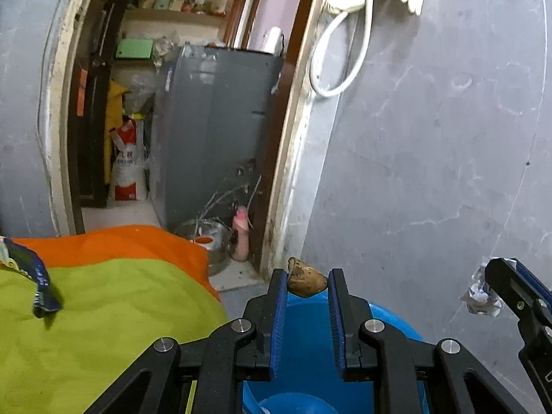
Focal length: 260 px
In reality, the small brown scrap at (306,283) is 2.0 cm wide.
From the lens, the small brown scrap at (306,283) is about 11.9 cm away.
